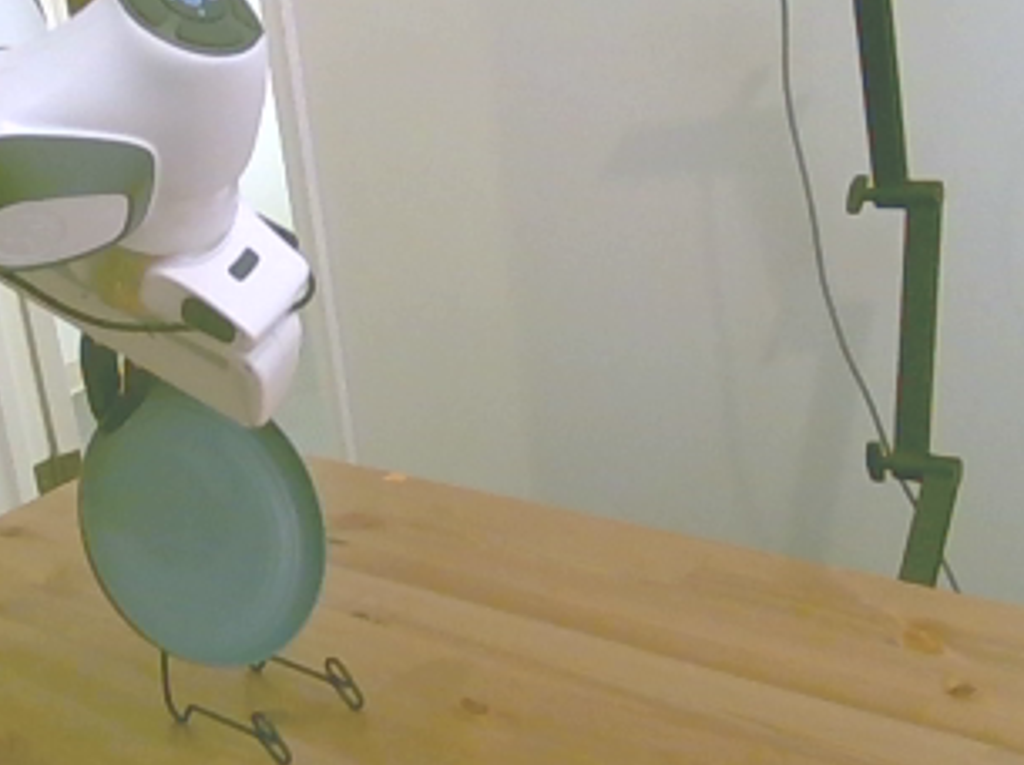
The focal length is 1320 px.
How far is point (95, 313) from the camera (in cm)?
75.1
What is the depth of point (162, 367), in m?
0.755
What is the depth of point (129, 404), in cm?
80.9
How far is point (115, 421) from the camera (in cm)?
82.8
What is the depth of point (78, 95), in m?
0.570
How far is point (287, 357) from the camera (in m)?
0.727
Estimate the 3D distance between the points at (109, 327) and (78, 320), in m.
0.022
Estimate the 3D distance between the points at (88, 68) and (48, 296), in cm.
22.5
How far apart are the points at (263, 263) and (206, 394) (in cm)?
9.6
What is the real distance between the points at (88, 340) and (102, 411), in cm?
6.3
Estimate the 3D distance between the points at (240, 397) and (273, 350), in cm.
4.4
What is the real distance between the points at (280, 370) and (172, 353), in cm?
6.4
